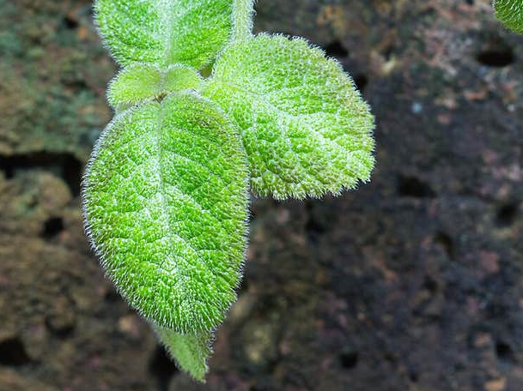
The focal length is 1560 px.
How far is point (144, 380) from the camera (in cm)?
40.5
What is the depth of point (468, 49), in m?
0.395
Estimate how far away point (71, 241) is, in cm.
40.1
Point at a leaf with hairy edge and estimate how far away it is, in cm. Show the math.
Pixel: (171, 209)
Edge pixels: (159, 102), (183, 333)
Span in pixels = sqrt((183 - 159)**2 + (333 - 102)**2) = 232 px
Actual span ~ 4.1 cm
Distance from the camera = focal length * actual span / span in pixels = 1560 * 4.1 / 232 = 27.6 cm
